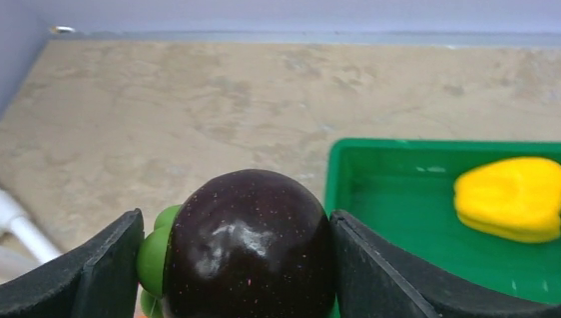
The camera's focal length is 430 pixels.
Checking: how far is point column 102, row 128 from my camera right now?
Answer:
0.635 m
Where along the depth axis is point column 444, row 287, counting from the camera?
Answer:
0.083 m
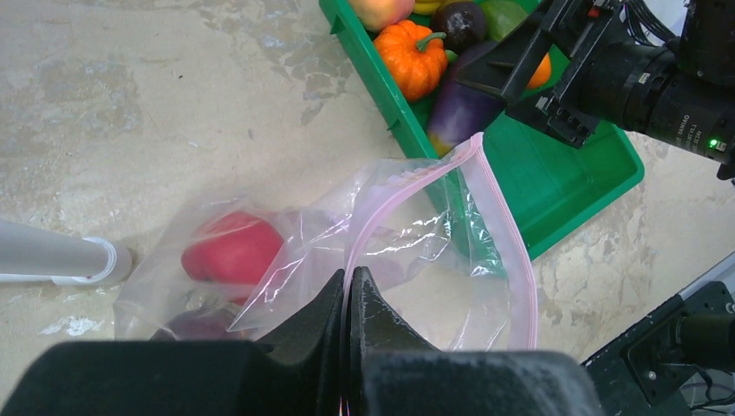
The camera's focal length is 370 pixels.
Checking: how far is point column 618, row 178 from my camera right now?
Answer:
0.433 m
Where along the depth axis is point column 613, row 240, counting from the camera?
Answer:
0.468 m
